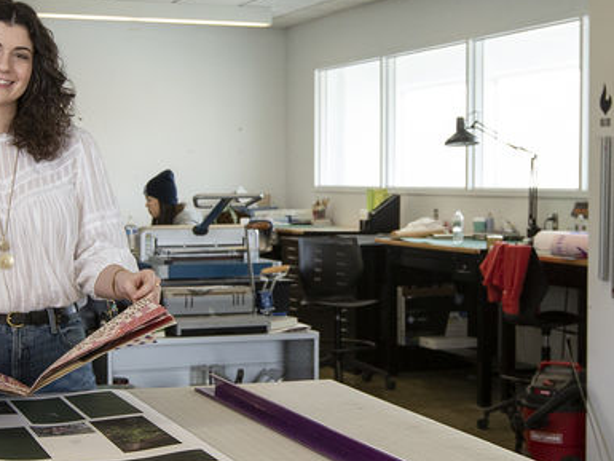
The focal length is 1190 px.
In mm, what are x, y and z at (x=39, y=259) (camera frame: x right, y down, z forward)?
(-519, 56, 2308)

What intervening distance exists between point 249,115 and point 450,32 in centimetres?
322

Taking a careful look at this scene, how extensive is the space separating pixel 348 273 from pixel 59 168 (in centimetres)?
486

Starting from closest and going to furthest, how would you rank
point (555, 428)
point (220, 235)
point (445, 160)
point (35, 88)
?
point (35, 88), point (220, 235), point (555, 428), point (445, 160)

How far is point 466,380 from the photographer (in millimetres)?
7625

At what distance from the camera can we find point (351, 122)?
34.0ft

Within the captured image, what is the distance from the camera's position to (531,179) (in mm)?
7619

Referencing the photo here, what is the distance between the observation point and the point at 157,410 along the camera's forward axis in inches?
79.0

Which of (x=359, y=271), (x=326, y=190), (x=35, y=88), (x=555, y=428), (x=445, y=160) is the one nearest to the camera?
(x=35, y=88)

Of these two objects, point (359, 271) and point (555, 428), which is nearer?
point (555, 428)

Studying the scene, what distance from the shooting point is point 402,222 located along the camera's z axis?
30.3 ft

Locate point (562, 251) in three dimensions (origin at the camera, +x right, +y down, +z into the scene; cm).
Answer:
(125, 10, 585)

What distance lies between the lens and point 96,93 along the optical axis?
35.9 feet

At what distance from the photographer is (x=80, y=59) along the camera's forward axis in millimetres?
10898

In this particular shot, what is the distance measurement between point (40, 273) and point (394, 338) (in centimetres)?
547

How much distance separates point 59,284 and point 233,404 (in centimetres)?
50

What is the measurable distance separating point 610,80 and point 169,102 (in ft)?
22.6

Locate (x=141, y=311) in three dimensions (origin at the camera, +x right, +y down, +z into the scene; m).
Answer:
(-0.27, 0.13, 1.97)

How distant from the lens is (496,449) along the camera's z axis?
1747 mm

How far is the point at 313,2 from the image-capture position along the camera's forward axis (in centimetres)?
979

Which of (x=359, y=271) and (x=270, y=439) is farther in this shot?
(x=359, y=271)

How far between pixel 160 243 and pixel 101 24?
7.22 metres

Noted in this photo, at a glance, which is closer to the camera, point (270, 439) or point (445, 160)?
point (270, 439)
